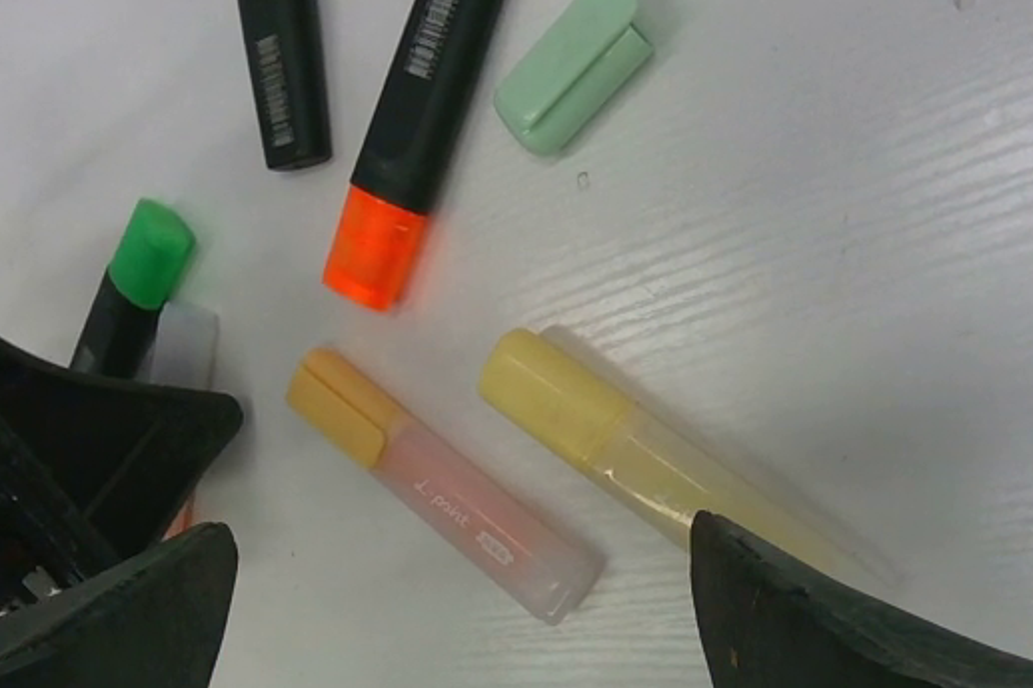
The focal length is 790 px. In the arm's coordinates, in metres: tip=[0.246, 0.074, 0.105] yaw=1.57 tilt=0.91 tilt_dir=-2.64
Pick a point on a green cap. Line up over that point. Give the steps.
Green cap: pixel (156, 247)
Where the gripper would land: (601, 482)
Offset right in the image ≈ -0.174 m
Offset up in the image ≈ 0.073 m
Image right, in the arm's axes = (cos(yaw), sin(yaw)) = (cos(1.57), sin(1.57)) = (0.001, 1.000)
Image up, in the arm's axes = (-sin(yaw), cos(yaw)) = (-1.000, 0.001)
Move = offset right × image right + offset up × image up = -0.174 × (0.001, 1.000) + 0.073 × (-1.000, 0.001) = (-0.073, -0.174) m
New position = tip + move = (0.246, 0.074) + (-0.073, -0.174) = (0.173, -0.100) m
Length of the move = √((-0.073)² + (-0.174)²) = 0.189 m
Lined up before the move (within 0.02 m)? 0.189 ≥ 0.02, so no
